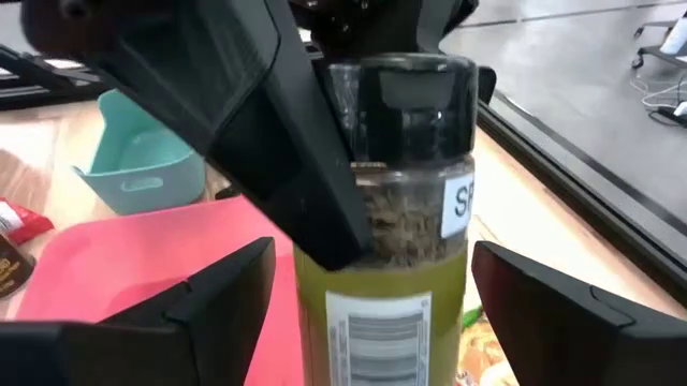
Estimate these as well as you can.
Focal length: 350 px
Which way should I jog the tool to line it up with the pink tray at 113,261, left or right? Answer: left
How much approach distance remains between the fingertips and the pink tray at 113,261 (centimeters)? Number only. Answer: 12.6
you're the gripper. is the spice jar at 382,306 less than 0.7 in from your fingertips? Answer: no
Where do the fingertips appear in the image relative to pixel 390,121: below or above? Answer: below
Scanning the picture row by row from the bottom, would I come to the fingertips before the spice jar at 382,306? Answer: no
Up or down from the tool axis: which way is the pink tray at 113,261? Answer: down
